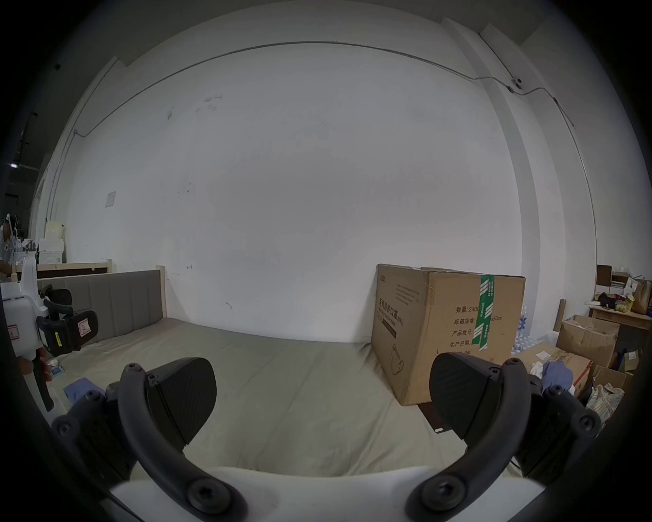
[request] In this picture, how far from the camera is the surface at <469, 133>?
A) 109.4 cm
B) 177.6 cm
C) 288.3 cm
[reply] A
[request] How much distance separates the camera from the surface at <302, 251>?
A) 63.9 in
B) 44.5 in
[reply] B
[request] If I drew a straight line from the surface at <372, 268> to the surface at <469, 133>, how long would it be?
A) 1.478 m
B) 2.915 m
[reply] A
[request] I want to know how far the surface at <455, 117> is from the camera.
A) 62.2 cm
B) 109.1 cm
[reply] B
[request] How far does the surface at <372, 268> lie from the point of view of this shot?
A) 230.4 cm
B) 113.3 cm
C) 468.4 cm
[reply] B
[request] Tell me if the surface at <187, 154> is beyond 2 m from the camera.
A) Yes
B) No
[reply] B
